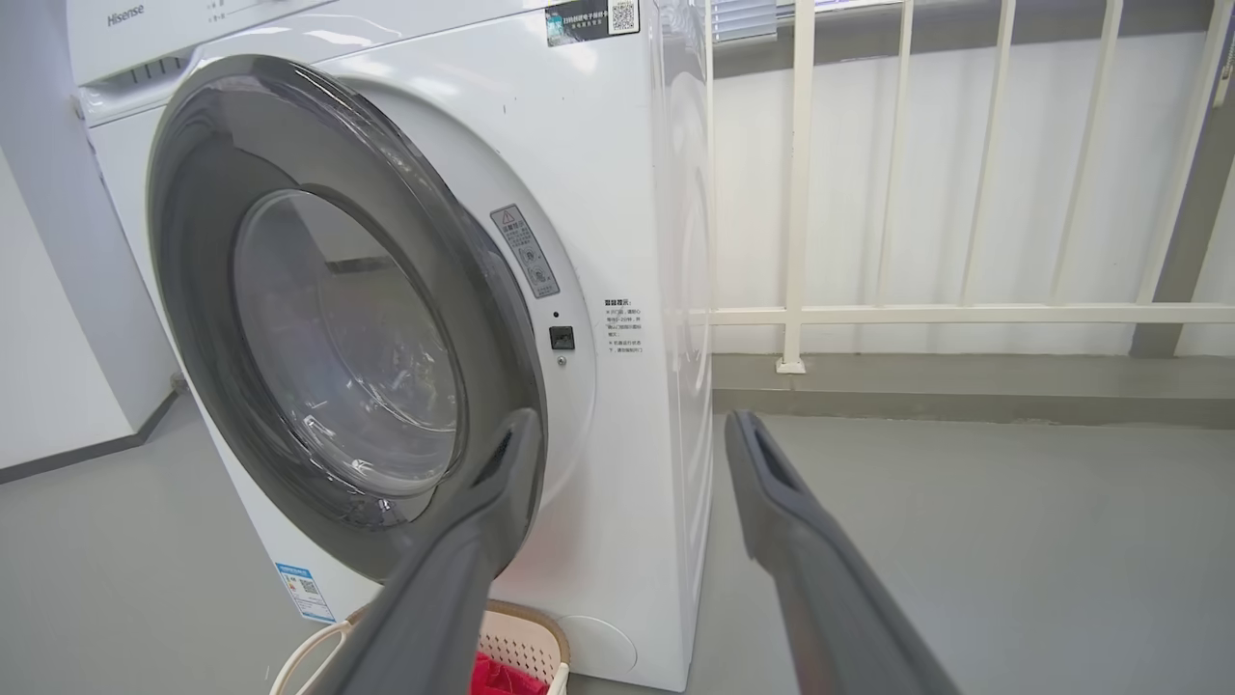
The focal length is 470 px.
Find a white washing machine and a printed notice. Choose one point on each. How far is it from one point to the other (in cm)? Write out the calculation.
White washing machine: at (405, 172), depth ≈ 32.3 cm
Printed notice: at (623, 317), depth ≈ 39.5 cm
Difference in the image plane ≈ 17.6 cm
Depth difference = 39.5 - 32.3 = 7.2 cm
Distance = √(difference in the image plane² + depth difference²) = √(17.6² + 7.2²) = 19.0 cm
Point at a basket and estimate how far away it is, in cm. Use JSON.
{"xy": [521, 643], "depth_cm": 57.2}
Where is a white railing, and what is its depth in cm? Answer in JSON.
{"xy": [795, 315], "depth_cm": 126.6}
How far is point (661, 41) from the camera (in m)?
0.329
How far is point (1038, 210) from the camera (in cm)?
109.3
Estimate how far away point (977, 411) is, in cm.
111.7
